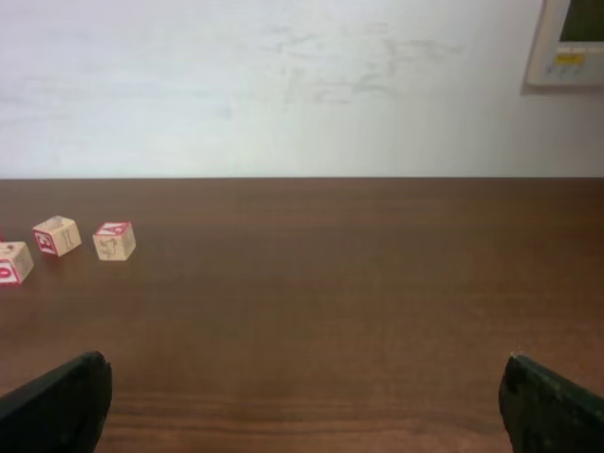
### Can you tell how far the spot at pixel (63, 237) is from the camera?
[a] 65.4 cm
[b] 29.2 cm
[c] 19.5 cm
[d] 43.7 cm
[d] 43.7 cm

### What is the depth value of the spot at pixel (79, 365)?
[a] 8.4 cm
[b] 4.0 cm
[a] 8.4 cm

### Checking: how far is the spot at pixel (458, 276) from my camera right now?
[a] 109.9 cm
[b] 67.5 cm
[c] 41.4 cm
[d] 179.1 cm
[c] 41.4 cm

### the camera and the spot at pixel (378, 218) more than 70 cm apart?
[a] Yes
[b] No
[b] No

